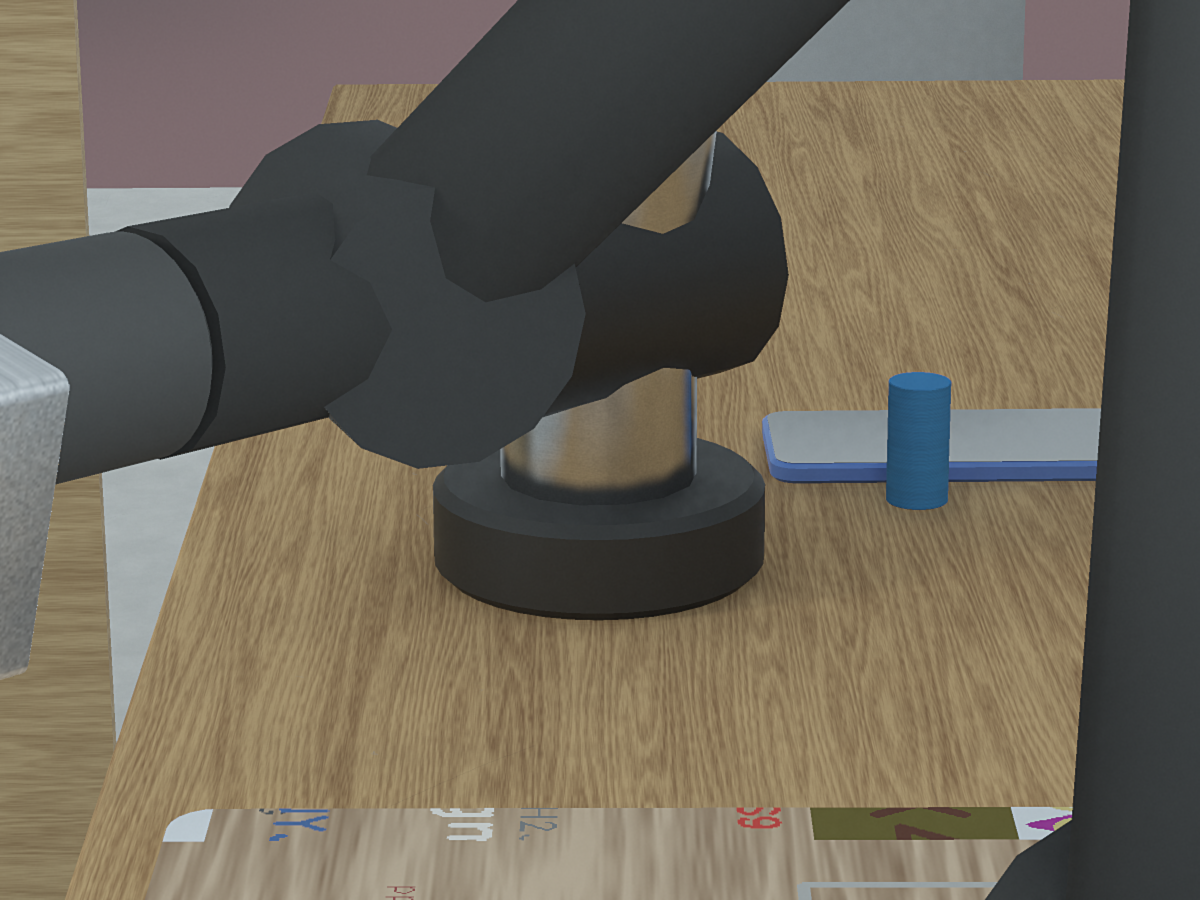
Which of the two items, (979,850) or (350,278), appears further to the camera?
(979,850)

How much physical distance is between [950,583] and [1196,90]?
0.638 m

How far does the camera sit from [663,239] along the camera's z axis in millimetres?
1148

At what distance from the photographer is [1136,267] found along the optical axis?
59.0cm

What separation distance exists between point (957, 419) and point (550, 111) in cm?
73.8

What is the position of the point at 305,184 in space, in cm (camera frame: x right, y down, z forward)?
(-6.0, -5.4, 68.4)

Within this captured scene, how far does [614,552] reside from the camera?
1156 millimetres

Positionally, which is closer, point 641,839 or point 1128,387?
point 1128,387

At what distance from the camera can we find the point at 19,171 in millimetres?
1785

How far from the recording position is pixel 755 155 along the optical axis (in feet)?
6.062

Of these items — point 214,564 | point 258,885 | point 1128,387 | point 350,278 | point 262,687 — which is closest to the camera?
point 1128,387

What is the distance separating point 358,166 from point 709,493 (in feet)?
1.710

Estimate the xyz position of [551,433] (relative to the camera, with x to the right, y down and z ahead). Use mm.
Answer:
(-17, -6, 1173)

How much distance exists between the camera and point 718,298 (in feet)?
3.822

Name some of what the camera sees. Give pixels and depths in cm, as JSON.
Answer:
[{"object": "phone", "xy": [971, 447], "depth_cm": 132.4}]

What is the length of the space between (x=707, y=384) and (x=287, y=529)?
247 mm

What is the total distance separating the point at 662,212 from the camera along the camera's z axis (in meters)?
1.145

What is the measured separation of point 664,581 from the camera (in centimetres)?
116.4
